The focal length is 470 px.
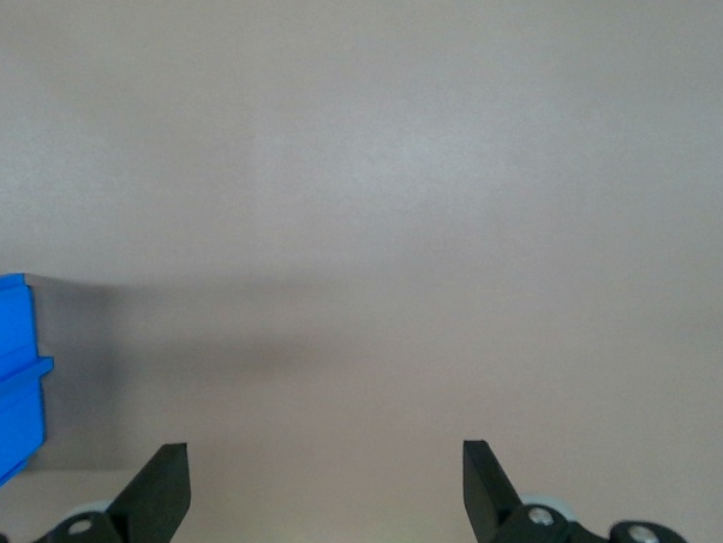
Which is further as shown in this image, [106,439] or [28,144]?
[106,439]

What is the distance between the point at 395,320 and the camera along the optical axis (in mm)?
642

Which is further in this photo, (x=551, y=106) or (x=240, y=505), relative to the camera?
(x=240, y=505)

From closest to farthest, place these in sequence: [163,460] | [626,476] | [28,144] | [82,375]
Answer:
[163,460] → [28,144] → [82,375] → [626,476]

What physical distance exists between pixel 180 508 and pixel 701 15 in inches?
31.02

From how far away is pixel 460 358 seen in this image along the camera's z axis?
65.3 cm

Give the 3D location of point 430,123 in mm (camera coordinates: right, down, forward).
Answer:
(90, -193, 608)

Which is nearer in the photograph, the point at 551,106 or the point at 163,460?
the point at 163,460

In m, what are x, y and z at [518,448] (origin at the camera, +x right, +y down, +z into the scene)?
(0.230, 0.260, 0.676)

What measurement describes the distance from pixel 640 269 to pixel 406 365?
353mm

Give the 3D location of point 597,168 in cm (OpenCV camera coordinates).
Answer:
(31.7, -13.8, 62.6)

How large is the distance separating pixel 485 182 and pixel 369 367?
0.297 meters

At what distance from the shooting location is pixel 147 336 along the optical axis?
62.9cm

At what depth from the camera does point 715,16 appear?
0.605 m

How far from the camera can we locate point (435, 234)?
0.628m

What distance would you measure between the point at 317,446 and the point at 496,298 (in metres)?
0.329

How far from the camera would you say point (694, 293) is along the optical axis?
656mm

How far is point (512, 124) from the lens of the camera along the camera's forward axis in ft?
2.010

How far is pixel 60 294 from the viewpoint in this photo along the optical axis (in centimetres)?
61.6

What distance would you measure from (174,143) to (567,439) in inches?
27.01

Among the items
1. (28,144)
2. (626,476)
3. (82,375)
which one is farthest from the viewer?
(626,476)

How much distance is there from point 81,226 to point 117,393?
0.233 m

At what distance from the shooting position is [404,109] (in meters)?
0.604
